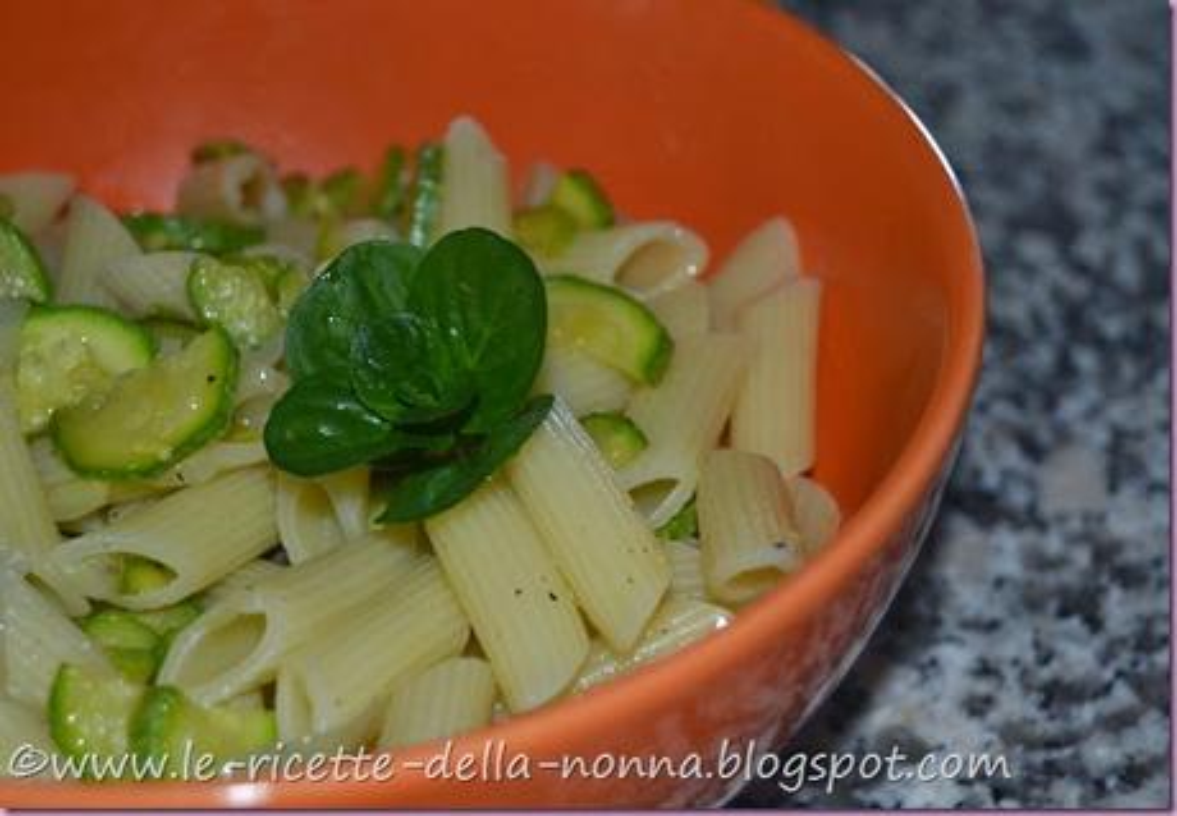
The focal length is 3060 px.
closest to lens, the point at (663, 200) or the fresh herb sprig at (415, 367) - the fresh herb sprig at (415, 367)
closest to lens, the basil leaf at (484, 318) or the point at (612, 254) - the basil leaf at (484, 318)
the penne pasta at (277, 620) distance from lens - 18.8 inches
the zucchini slice at (152, 413) depth estimate - 19.6 inches
distance camera to the point at (505, 566) - 19.2 inches
the point at (113, 477) distance to camera - 19.6 inches
